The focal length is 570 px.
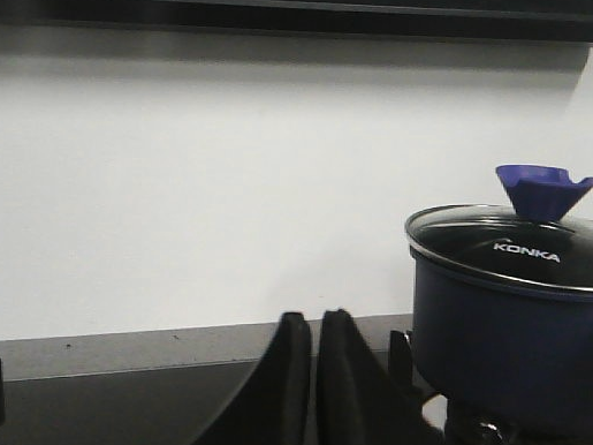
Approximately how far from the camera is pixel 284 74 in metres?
0.573

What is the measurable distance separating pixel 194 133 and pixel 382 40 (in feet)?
0.709

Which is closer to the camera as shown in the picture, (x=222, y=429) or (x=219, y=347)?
(x=222, y=429)

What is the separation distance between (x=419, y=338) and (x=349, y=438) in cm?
31.5

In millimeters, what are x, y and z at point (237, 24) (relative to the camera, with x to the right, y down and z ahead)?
(-51, -173, 492)

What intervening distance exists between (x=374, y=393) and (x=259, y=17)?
46.2cm

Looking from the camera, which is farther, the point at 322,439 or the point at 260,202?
the point at 260,202

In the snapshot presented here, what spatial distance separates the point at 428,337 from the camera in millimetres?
360

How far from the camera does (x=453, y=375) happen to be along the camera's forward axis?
34.2 centimetres

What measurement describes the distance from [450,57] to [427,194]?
0.150 metres

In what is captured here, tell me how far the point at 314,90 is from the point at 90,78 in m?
0.218

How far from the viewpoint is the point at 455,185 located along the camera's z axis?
0.630 meters

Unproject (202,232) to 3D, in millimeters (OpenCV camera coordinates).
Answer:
(-98, 10, 595)

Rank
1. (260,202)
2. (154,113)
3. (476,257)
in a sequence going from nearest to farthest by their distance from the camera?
1. (476,257)
2. (154,113)
3. (260,202)

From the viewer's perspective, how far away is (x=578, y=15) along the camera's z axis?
54.2 centimetres

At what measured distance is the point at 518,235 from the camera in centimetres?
34.5

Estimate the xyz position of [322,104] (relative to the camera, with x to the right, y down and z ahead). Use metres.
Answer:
(0.028, -0.123, 0.585)

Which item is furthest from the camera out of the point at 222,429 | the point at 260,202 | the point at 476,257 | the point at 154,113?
the point at 260,202

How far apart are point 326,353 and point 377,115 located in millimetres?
524

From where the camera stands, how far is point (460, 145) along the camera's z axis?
621 mm

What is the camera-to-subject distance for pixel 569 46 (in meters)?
0.617

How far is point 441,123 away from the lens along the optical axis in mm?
612

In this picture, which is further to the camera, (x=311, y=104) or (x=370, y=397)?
(x=311, y=104)
